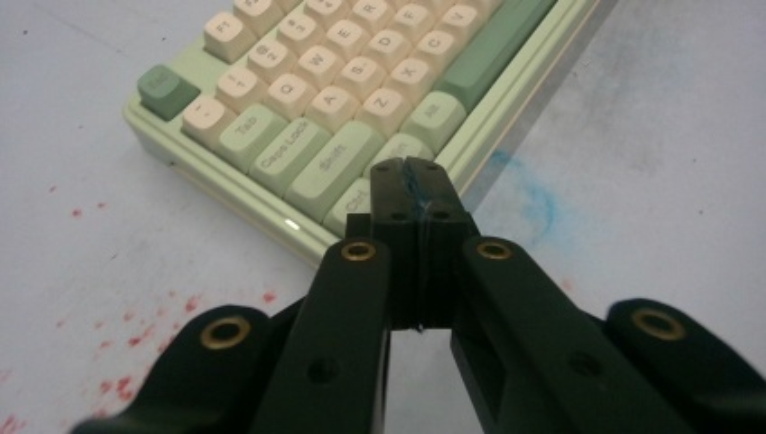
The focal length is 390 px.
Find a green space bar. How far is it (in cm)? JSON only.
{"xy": [477, 67], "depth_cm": 15.7}
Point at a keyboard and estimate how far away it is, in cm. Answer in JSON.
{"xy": [315, 87], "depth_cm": 16.3}
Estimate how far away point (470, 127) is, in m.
0.152
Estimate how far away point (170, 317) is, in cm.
15.4
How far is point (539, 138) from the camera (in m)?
0.171
